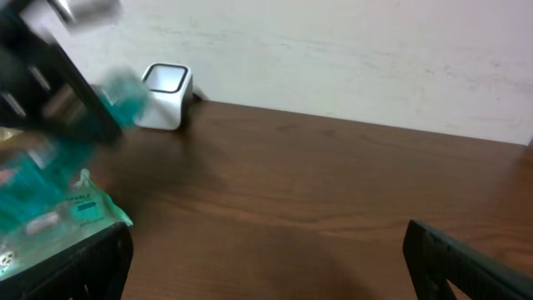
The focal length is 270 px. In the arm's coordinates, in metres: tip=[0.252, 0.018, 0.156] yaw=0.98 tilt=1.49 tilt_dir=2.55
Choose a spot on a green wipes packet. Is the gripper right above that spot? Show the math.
Green wipes packet: at (86, 212)
Where the gripper would land: below the image
Offset right in the image: about -0.167 m
Offset up in the image: about 0.132 m
Image right, in the arm's axes = (cos(yaw), sin(yaw)) = (cos(0.98), sin(0.98)) = (0.557, 0.830)
Image up, in the arm's axes = (-sin(yaw), cos(yaw)) = (-0.830, 0.557)
Move = offset right * image right + offset up * image up = -0.167 * (0.557, 0.830) + 0.132 * (-0.830, 0.557) = (-0.203, -0.065) m
New position = tip + move = (0.252, 0.018) + (-0.203, -0.065) = (0.049, -0.047) m
Distance to move = sqrt((-0.203)^2 + (-0.065)^2) = 0.213 m
Lined up (within 0.02 m)? 0.213 >= 0.02, so no
